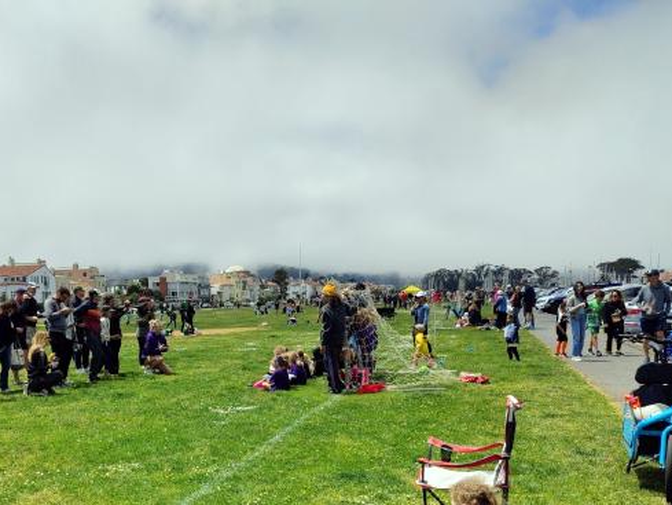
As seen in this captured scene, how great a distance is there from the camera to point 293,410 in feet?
39.2

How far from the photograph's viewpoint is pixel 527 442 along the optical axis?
356 inches

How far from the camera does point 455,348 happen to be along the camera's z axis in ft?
77.2

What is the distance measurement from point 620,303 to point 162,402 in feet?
47.6

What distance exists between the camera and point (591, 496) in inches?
268

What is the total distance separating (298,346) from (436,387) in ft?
41.6

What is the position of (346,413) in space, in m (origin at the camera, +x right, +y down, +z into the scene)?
(0.18, 2.58, 11.52)

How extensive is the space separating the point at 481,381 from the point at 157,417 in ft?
21.6

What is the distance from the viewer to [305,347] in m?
25.6

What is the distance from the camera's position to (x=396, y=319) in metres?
45.3

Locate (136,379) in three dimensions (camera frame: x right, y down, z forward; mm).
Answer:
(-4745, 3017, 17243)

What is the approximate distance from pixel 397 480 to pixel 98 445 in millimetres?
4423

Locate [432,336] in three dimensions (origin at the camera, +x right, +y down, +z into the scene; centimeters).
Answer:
(404, 353, 3002)

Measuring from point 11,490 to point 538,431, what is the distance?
21.3 feet

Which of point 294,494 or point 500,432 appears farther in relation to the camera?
point 500,432

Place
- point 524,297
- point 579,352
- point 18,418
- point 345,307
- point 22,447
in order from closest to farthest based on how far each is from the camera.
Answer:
point 22,447 < point 18,418 < point 345,307 < point 579,352 < point 524,297

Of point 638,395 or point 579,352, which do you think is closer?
point 638,395

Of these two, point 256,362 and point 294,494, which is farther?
point 256,362

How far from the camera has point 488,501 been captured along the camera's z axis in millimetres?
3980

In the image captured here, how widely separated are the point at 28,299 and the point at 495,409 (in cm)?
1056

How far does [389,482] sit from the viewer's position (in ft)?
24.3

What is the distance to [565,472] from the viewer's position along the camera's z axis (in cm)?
759

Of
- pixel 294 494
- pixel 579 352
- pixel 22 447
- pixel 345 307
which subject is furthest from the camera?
pixel 579 352
